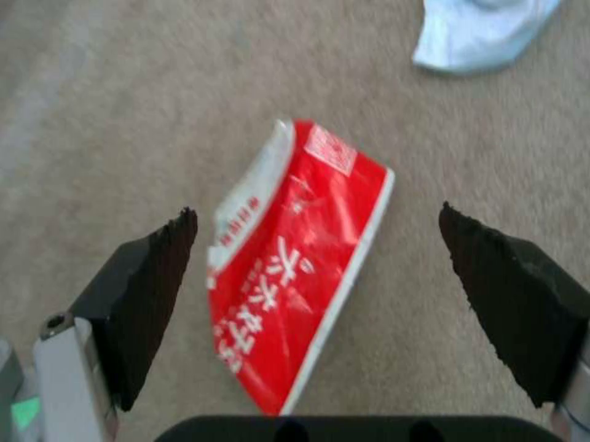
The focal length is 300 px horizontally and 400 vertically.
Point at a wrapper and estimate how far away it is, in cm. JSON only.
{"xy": [295, 263], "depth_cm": 21.0}
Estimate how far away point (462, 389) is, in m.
0.19
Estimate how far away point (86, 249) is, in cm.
28.6
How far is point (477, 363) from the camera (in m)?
0.19
